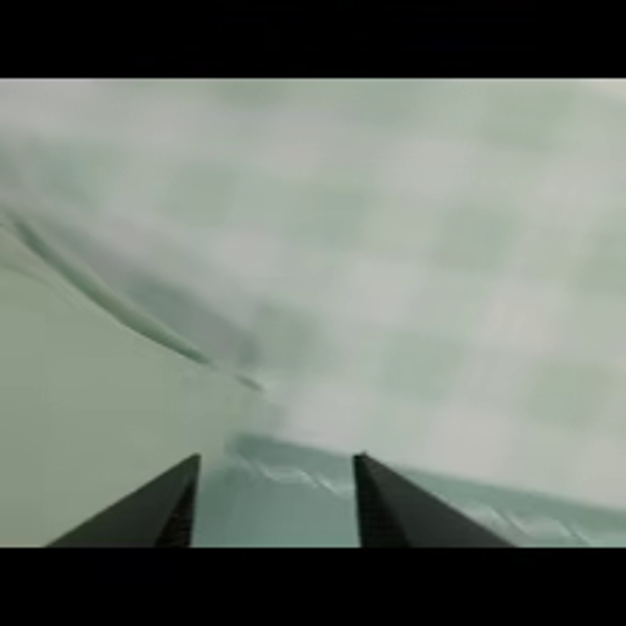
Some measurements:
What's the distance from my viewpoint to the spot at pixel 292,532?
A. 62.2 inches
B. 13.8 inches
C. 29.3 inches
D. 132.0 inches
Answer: B
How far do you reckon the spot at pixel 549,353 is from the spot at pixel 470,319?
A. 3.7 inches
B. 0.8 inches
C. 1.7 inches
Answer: C
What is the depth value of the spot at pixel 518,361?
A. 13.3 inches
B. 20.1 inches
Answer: A
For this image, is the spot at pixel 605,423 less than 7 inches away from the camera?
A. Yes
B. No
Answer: B
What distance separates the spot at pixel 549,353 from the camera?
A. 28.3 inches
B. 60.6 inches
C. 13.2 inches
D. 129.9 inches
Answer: C
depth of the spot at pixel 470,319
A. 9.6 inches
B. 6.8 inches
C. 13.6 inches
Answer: C
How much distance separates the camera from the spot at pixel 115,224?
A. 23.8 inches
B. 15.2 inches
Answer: B
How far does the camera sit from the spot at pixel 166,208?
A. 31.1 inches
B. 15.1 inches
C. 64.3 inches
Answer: B
